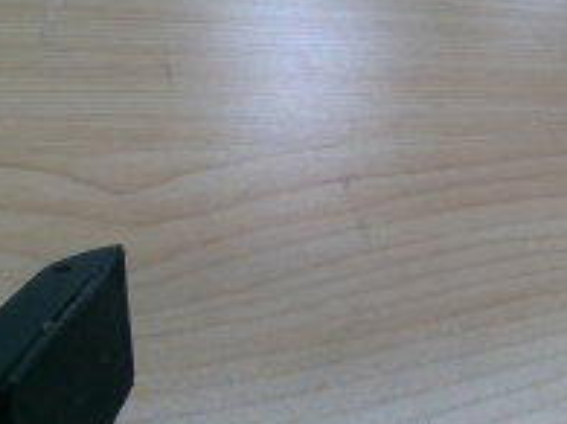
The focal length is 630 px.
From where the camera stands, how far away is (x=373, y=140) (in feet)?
0.598

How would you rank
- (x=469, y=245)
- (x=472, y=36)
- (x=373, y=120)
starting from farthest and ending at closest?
1. (x=472, y=36)
2. (x=373, y=120)
3. (x=469, y=245)

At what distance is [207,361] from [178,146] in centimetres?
6.5

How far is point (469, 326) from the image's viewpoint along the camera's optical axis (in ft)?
0.466

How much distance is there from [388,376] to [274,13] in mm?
141

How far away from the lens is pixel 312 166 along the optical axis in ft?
0.564

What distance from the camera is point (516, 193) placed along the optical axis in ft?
0.571

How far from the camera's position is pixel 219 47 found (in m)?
0.205

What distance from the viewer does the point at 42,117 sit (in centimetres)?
17.2

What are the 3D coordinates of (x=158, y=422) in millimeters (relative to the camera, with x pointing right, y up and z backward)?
(-24, -40, -119)

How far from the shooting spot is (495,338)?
0.140m

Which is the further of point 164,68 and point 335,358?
point 164,68

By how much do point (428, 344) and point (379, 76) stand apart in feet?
0.324

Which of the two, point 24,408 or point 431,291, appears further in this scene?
point 431,291

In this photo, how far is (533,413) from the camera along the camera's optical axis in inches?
5.05

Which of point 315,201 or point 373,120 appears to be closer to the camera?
point 315,201

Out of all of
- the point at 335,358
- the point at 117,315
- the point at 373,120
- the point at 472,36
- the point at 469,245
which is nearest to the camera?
the point at 117,315

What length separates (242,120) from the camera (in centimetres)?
18.1

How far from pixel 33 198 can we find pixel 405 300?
0.299ft

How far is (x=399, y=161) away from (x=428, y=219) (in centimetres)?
2.2

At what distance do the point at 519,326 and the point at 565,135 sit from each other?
0.261 feet

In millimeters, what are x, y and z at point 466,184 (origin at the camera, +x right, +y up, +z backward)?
(51, 8, -174)

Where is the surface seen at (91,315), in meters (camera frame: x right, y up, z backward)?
(-0.024, -0.013, -0.081)
